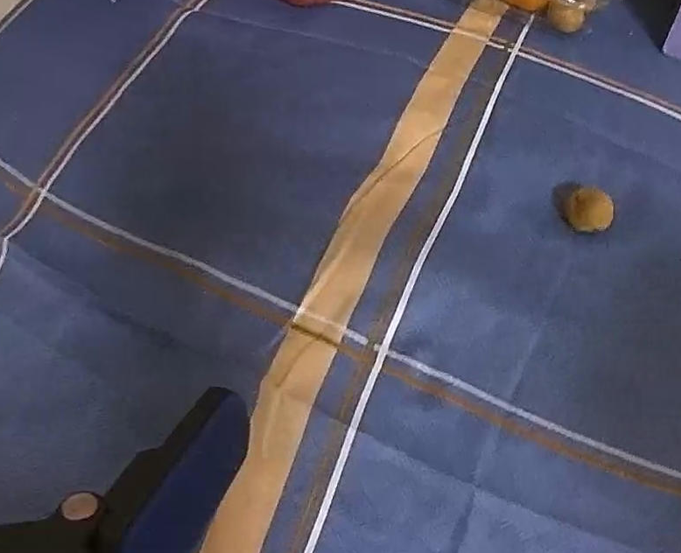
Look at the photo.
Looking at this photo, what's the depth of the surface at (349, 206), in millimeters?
279 millimeters
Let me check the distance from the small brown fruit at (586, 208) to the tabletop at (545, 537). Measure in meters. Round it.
0.16 meters
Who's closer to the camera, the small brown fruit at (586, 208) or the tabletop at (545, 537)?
The tabletop
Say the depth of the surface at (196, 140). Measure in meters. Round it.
0.31 meters
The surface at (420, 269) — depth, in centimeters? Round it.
26 centimeters
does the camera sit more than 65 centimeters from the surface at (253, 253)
No
